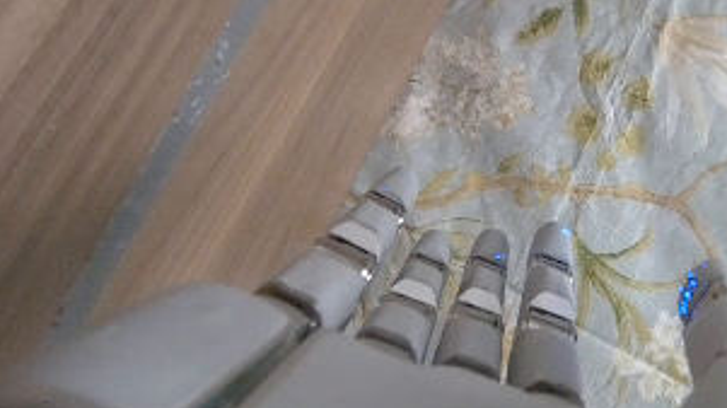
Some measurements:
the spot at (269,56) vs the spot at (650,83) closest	The spot at (269,56).
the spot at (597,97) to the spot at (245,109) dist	306 mm.
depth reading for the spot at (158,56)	215 mm.
